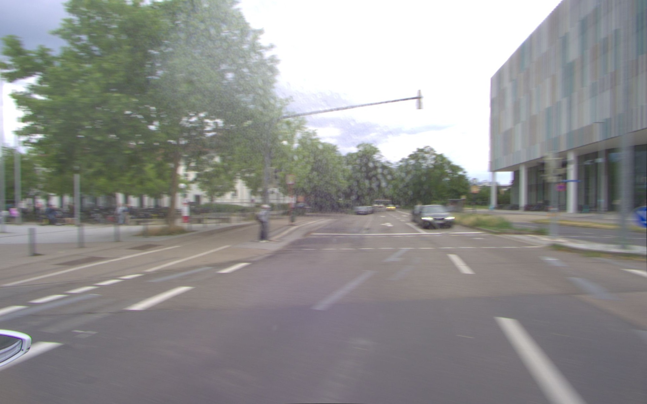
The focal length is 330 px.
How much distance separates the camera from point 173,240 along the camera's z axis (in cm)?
1373

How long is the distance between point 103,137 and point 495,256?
13.2 m

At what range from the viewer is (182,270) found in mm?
8402

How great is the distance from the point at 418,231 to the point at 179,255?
1345cm

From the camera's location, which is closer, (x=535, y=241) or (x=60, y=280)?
(x=60, y=280)

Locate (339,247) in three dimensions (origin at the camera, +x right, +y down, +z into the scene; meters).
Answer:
(0.61, 1.47, 12.95)

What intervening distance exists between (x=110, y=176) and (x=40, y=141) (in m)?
2.97

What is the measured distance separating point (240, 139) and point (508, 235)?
1431 centimetres

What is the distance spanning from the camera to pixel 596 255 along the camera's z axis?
906cm

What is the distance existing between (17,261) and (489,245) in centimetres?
1471

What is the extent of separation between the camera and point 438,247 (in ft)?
39.5

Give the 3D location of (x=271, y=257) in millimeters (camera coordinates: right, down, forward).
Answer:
(-1699, 1534, 10750)

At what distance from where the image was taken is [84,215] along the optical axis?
3188cm

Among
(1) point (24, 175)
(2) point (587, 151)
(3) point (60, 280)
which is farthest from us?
(2) point (587, 151)

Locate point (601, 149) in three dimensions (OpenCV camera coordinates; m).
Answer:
(35.94, -7.25, 42.93)

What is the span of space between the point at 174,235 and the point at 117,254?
16.3ft

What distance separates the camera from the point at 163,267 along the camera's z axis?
8811 millimetres

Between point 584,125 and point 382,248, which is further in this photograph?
point 584,125

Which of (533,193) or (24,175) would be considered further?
(533,193)

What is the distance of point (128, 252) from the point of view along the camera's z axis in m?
10.9

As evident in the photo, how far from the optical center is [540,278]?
21.6 ft

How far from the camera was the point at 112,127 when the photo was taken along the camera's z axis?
41.6ft

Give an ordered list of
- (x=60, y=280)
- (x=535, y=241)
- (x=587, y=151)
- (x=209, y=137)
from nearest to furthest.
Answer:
1. (x=60, y=280)
2. (x=535, y=241)
3. (x=209, y=137)
4. (x=587, y=151)
